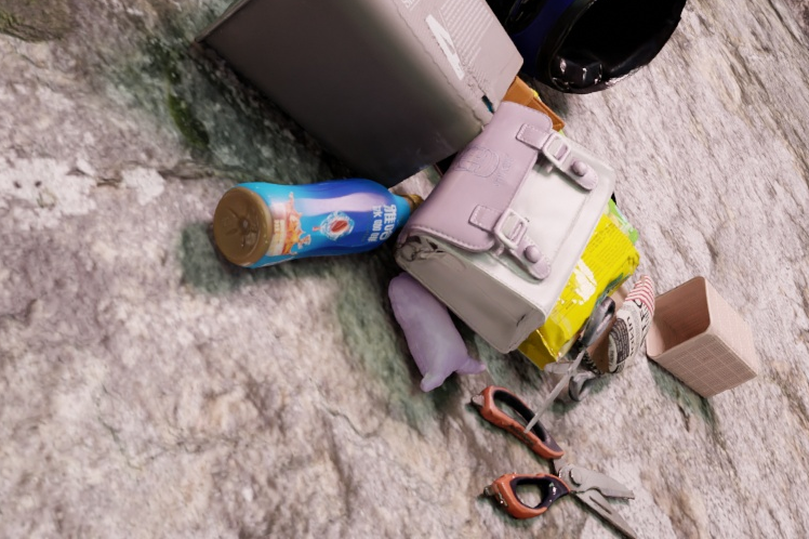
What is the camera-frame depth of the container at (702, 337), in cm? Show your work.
Edges: (672, 288), (723, 391)
Physical span parallel to the image plane ≈ 13.7 cm
Apparent span = √((723 − 672)² + (391 − 288)²) = 115 px
Focal length ≈ 990 px
Depth = focal length × physical span ÷ apparent span = 990 × 13.7 ÷ 115 = 117.9 cm
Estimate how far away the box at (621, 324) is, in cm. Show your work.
Edges: (653, 282), (594, 367)
Physical span parallel to the image plane ≈ 11.4 cm
Apparent span = √((653 − 594)² + (367 − 282)²) = 103 px
Depth = focal length × physical span ÷ apparent span = 990 × 11.4 ÷ 103 = 109.6 cm
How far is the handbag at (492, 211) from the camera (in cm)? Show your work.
Edges: (581, 146), (449, 309)
Physical span parallel to the image plane ≈ 19.0 cm
Apparent span = √((581 − 449)² + (309 − 146)²) = 210 px
Depth = focal length × physical span ÷ apparent span = 990 × 19.0 ÷ 210 = 89.6 cm
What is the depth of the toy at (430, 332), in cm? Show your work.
Edges: (400, 273), (442, 384)
Physical span parallel to the image plane ≈ 10.2 cm
Apparent span = √((442 − 400)² + (384 − 273)²) = 119 px
Depth = focal length × physical span ÷ apparent span = 990 × 10.2 ÷ 119 = 84.9 cm
